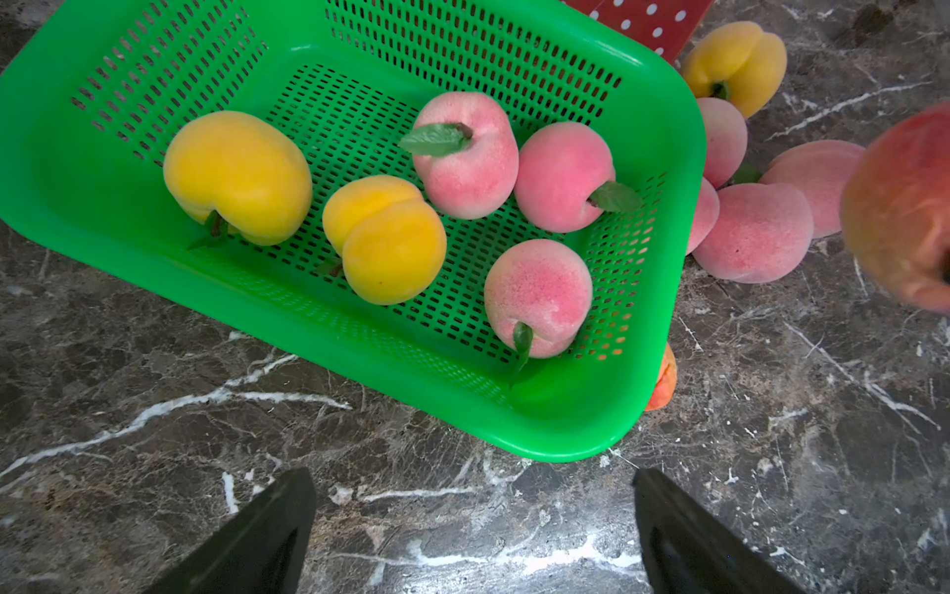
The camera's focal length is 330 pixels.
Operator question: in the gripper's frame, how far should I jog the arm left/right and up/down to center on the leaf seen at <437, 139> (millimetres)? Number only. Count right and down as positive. -22, -76
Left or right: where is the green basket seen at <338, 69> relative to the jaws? left
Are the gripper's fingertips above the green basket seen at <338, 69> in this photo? no
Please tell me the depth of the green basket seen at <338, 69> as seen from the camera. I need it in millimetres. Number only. 302
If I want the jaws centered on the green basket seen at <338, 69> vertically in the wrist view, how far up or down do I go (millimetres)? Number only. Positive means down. -124
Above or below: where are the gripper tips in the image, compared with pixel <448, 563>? above
